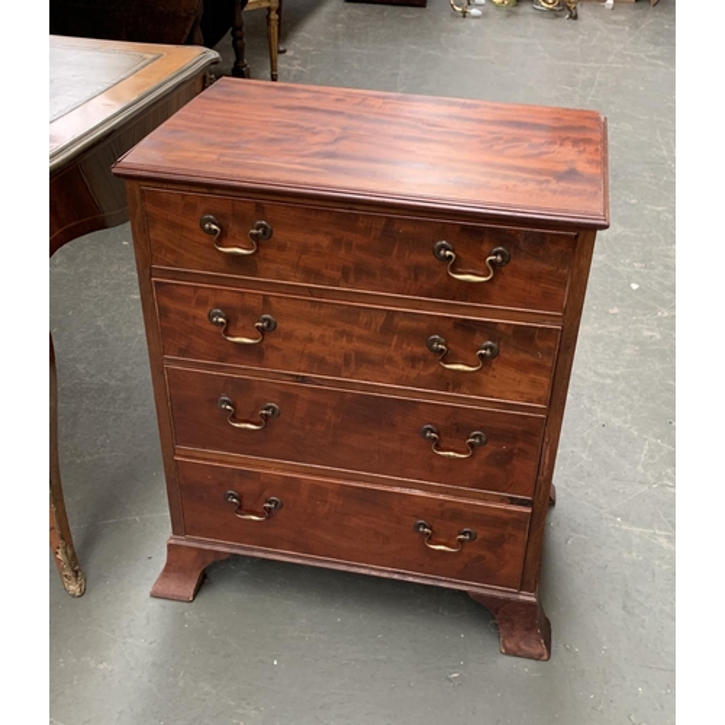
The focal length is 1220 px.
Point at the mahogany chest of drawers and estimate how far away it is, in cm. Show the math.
Location: (367, 331)
Endpoints: (332, 92), (406, 579)
Apparent size = sqrt((406 - 332)**2 + (579 - 92)**2) = 493 px
Actual size ~ 65.2 cm
Distance = focal length * actual size / apparent size = 1220 * 65.2 / 493 = 161.3 cm
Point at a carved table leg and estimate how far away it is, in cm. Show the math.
Location: (58, 514)
Endpoints: (52, 348), (73, 595)
Apparent size = sqrt((73 - 52)**2 + (595 - 348)**2) = 248 px
Actual size ~ 37.2 cm
Distance = focal length * actual size / apparent size = 1220 * 37.2 / 248 = 183.0 cm
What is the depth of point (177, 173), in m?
1.52
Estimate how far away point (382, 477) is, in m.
1.71
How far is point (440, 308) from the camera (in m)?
1.54
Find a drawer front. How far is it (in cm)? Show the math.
Location: (358, 251)
Endpoints: (147, 222), (567, 274)
Apparent size = sqrt((567 - 147)**2 + (274 - 222)**2) = 423 px
Actual size ~ 53.1 cm
Distance = focal length * actual size / apparent size = 1220 * 53.1 / 423 = 153.1 cm
